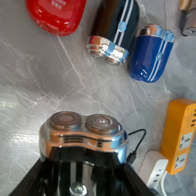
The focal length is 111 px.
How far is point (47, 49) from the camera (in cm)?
13.4
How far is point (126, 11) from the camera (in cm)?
12.2
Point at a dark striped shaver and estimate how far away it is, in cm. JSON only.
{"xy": [114, 32], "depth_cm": 12.3}
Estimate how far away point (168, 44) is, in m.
0.151
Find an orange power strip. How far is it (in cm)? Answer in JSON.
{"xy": [181, 135], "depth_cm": 22.3}
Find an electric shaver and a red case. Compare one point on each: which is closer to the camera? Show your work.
Electric shaver: pixel (82, 137), depth ≈ 5.9 cm
Red case: pixel (55, 15), depth ≈ 10.4 cm
Depths: 5.9 < 10.4
Closer to the camera: electric shaver
